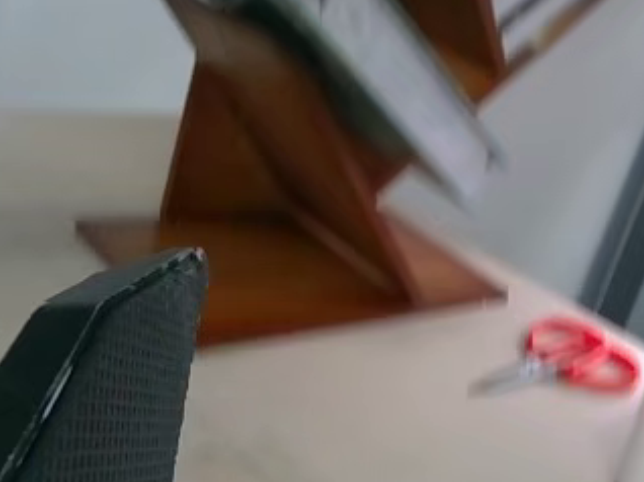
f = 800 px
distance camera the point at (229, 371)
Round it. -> Roughly 46cm.
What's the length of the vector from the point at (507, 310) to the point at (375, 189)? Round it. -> Somewhere around 17cm.
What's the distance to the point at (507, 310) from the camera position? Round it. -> Maybe 63cm.
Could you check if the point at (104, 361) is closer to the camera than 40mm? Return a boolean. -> false
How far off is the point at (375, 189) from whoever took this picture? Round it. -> I'd say 54cm.
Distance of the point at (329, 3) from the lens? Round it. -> Its depth is about 36cm.
